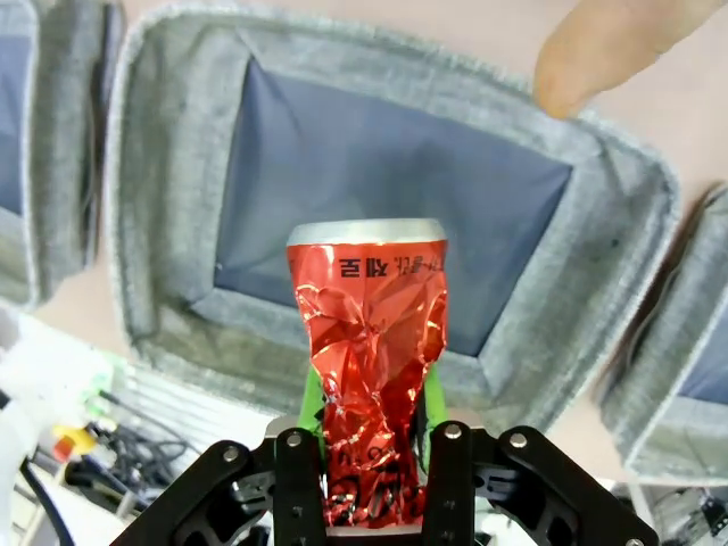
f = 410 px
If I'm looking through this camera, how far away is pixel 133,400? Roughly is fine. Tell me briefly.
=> About 23 inches.
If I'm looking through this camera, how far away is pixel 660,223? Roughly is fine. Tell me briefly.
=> About 7 inches.
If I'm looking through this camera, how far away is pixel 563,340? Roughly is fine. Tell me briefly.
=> About 10 inches.
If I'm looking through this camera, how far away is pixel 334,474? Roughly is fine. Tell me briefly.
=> About 4 inches.
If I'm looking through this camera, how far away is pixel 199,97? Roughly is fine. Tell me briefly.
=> About 8 inches.
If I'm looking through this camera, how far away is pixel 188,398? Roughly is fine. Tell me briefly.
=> About 22 inches.
